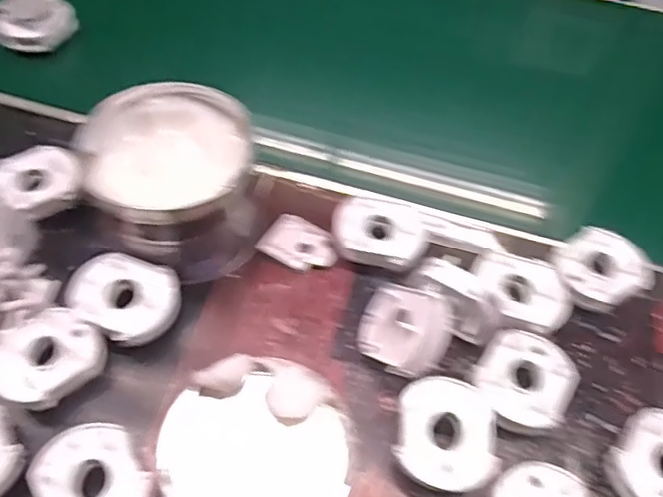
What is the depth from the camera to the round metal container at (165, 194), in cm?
48.6
